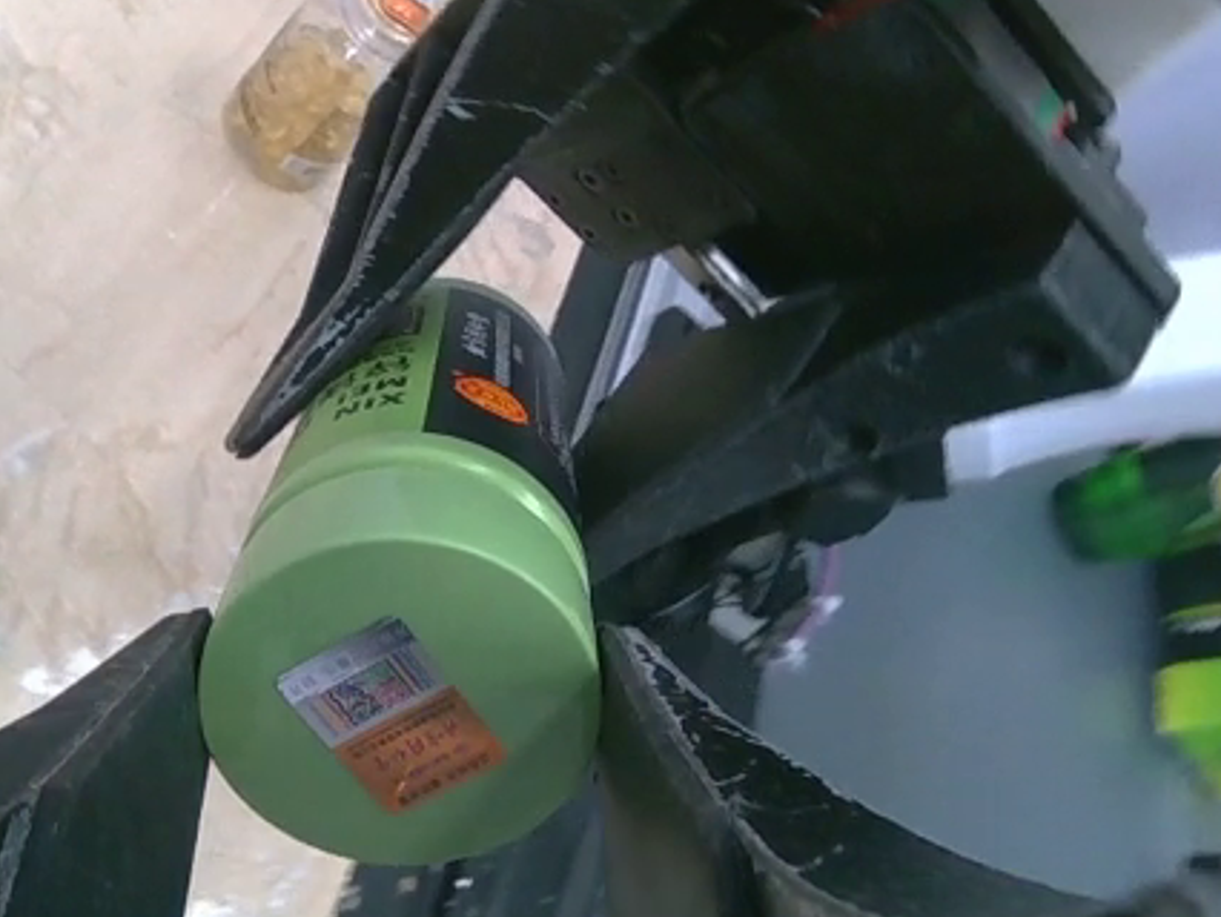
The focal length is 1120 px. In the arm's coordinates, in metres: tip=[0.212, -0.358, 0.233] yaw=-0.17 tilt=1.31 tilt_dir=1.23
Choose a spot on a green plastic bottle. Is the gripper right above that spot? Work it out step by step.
Green plastic bottle: pixel (396, 683)
Spot straight below the gripper: (400, 649)
Error right in the picture ≈ -0.008 m
Error up in the picture ≈ -0.008 m
Picture right, in the arm's axes = (cos(yaw), sin(yaw)) = (cos(-0.17), sin(-0.17)) = (0.986, -0.169)
Picture up, in the arm's axes = (-sin(yaw), cos(yaw)) = (0.169, 0.986)
Move = error right × picture right + error up × picture up = -0.008 × (0.986, -0.169) + (-0.008) × (0.169, 0.986) = (-0.009, -0.007) m
Target = tip + move = (0.212, -0.358) + (-0.009, -0.007) = (0.203, -0.365) m
Distance to move = √((-0.009)² + (-0.007)²) = 0.011 m
Lined up (within 0.02 m)? 0.011 < 0.02, so yes
